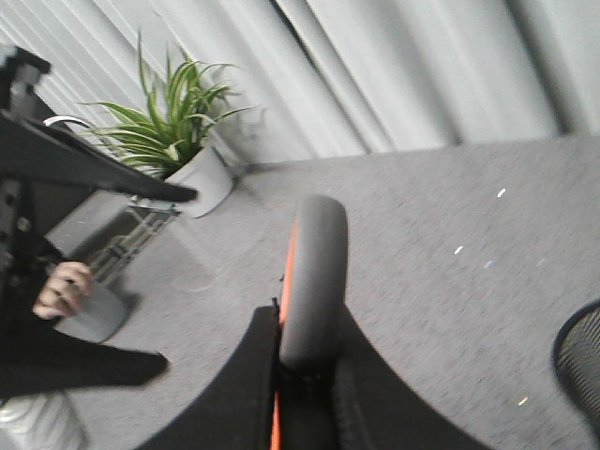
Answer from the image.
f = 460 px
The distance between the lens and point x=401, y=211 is 0.662 m.
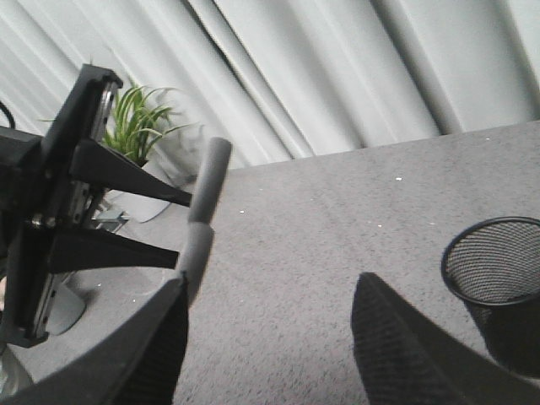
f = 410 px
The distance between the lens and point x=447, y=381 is 0.065 m.
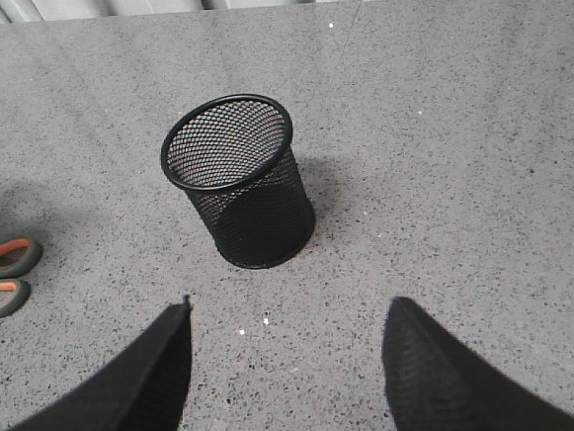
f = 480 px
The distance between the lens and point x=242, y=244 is 0.341 m.
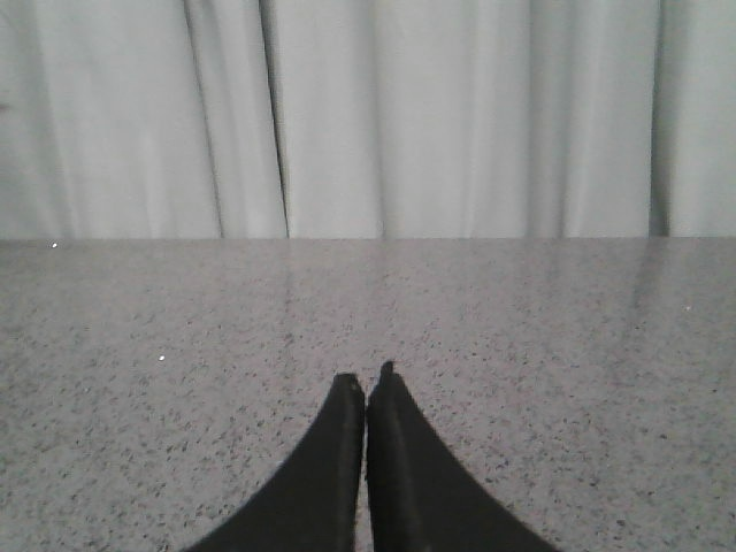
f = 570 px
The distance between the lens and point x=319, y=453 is 0.082 m.
